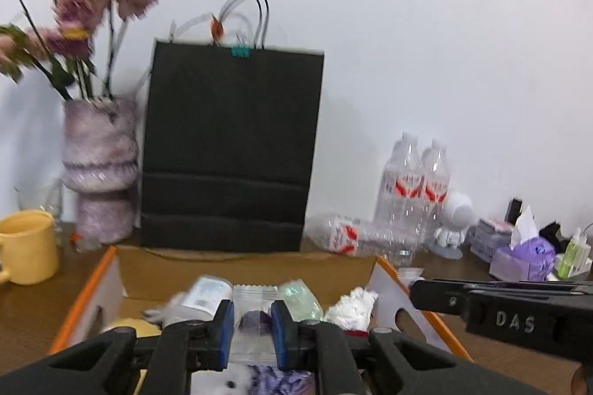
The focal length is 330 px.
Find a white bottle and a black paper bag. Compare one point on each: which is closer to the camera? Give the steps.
White bottle: pixel (207, 291), depth ≈ 30.5 cm
Black paper bag: pixel (232, 144), depth ≈ 46.4 cm
Comparison: 30.5 < 46.4
Closer: white bottle
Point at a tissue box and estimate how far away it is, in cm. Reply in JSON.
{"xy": [524, 258], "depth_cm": 43.9}
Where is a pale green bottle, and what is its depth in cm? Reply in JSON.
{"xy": [300, 296], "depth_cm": 31.6}
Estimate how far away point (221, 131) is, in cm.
45.8
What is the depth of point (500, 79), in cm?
52.5
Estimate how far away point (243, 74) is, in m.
0.435
